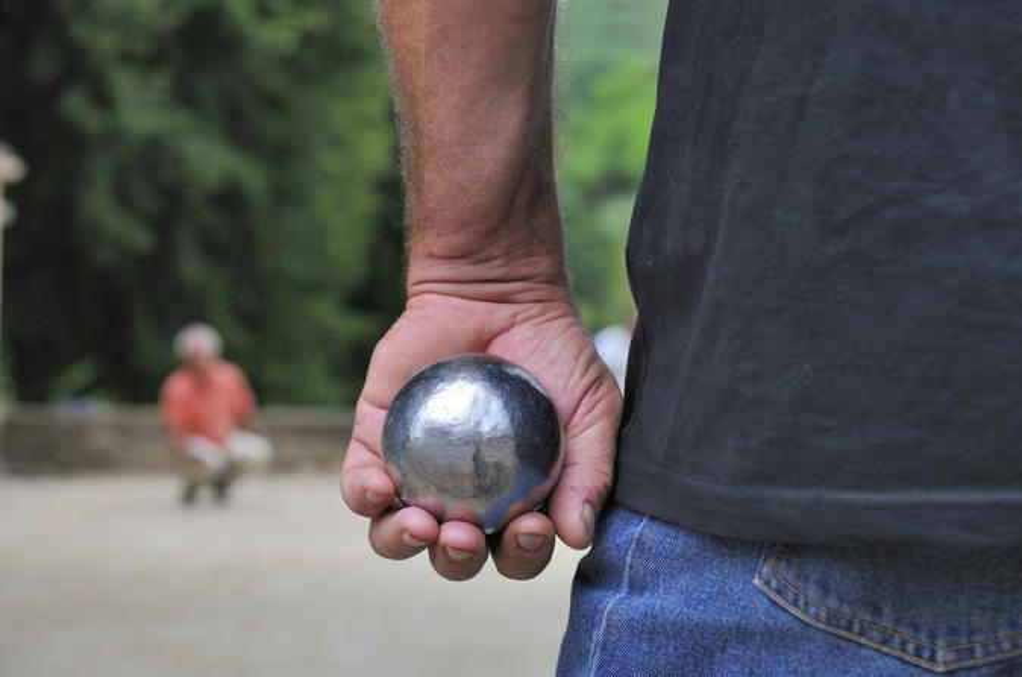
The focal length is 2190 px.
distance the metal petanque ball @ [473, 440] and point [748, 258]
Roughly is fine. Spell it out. Five inches.
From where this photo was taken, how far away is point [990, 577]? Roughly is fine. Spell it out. Thirty-four inches.
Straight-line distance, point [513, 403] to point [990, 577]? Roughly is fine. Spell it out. Eight inches.
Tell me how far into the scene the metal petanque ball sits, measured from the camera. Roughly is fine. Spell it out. Thirty-six inches.
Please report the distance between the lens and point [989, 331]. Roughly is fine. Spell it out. Thirty-four inches.
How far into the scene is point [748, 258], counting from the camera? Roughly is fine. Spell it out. Thirty-five inches.
